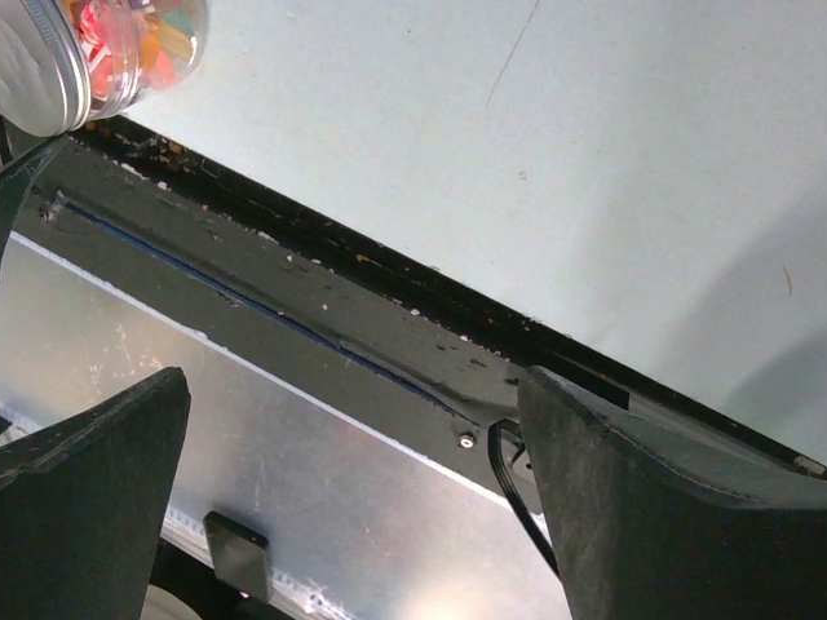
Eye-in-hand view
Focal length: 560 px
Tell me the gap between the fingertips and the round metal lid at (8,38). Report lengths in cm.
20.2 centimeters.

